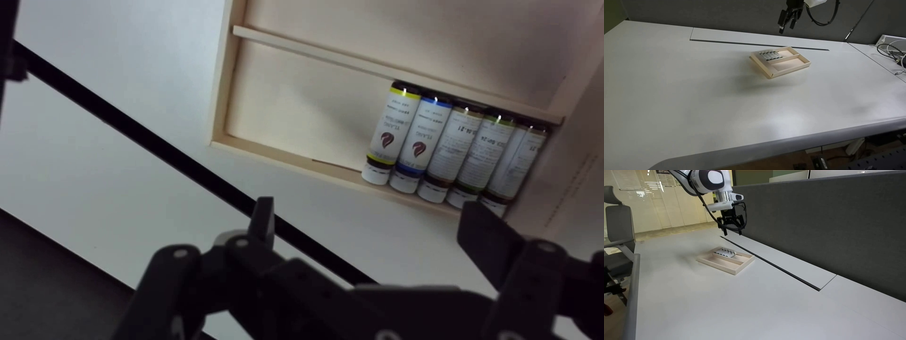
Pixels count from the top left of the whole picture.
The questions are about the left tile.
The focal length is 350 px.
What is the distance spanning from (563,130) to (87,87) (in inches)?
15.12

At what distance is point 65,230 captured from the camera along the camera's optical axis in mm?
363

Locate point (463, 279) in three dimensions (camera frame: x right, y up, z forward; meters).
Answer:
(0.150, -0.102, 0.328)

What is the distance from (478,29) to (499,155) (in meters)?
0.09

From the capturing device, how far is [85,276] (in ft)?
1.25

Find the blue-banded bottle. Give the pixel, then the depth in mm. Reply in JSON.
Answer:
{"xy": [421, 135], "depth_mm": 261}

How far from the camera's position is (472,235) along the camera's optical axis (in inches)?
5.88

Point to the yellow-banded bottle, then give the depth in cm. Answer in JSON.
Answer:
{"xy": [392, 128], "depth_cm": 26.1}

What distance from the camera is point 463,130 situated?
256mm

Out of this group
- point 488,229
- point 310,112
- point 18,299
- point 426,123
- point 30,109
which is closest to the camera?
point 488,229

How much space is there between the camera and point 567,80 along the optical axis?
253 millimetres

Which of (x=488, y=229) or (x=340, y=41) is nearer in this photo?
(x=488, y=229)

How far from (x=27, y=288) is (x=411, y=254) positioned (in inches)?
15.07

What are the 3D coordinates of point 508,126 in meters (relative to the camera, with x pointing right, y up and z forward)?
(0.148, 0.033, 0.252)

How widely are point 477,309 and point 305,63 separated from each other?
227mm

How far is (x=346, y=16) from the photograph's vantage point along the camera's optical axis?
0.26 meters

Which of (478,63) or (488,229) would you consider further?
(478,63)

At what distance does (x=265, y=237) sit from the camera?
5.03 inches

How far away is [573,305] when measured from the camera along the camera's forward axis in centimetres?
11.5
